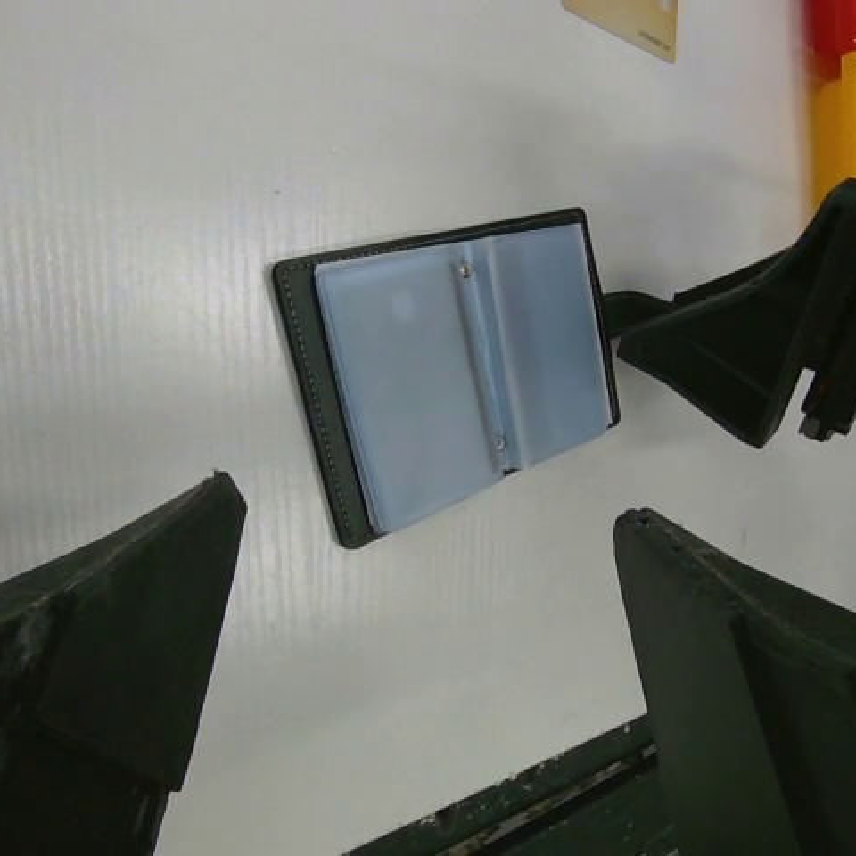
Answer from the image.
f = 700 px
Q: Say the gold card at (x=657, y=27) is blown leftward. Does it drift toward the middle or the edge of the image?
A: The middle.
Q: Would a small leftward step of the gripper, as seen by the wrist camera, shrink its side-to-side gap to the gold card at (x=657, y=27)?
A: No.
